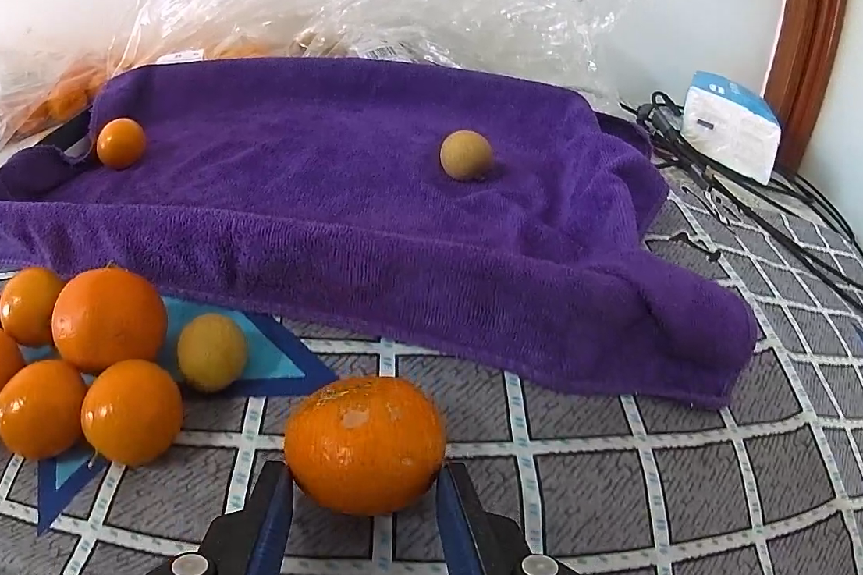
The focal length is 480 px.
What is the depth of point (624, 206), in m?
0.169
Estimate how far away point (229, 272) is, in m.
0.170
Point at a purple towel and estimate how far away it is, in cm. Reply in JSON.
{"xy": [292, 186], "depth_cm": 22.9}
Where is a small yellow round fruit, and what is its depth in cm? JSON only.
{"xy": [209, 345], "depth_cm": 14.7}
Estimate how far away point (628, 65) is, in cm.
37.8
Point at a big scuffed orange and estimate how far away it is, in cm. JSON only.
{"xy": [365, 443], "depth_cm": 10.5}
